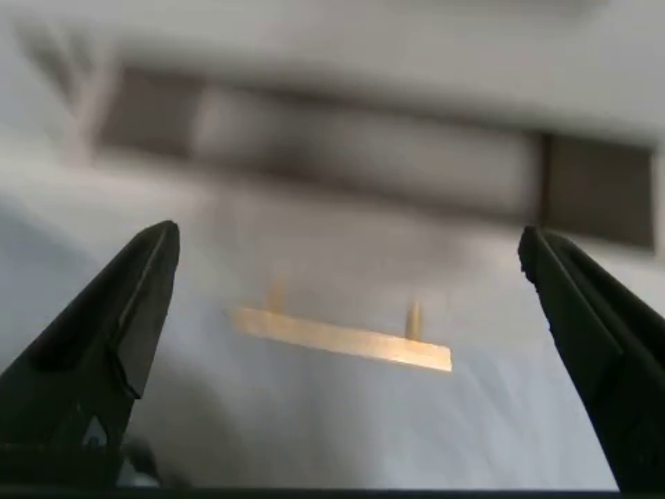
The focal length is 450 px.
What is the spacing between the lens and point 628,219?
0.817 ft

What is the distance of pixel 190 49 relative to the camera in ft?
0.615

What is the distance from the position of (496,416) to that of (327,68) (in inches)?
10.31

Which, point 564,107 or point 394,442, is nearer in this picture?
point 564,107

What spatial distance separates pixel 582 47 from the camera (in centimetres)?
15.9

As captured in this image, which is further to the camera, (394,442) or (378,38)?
(394,442)

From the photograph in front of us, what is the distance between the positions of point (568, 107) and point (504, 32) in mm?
51

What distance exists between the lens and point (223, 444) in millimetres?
325

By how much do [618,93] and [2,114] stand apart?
1.039 feet

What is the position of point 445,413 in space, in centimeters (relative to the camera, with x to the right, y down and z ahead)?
(7.9, 11.5, 32.1)

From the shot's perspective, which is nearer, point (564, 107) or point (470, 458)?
point (564, 107)

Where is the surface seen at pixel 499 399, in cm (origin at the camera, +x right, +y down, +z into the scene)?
(11.8, 10.6, 32.3)

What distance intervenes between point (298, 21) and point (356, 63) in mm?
29

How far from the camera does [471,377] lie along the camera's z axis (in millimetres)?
327

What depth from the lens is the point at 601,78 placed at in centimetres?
17.2

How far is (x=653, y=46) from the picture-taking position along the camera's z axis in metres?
0.154

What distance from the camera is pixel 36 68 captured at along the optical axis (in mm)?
216

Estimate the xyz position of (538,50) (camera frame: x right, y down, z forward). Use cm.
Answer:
(7.4, -7.1, 16.4)

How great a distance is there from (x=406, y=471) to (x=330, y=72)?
26.3 cm

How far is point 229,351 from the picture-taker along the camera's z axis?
0.335 metres
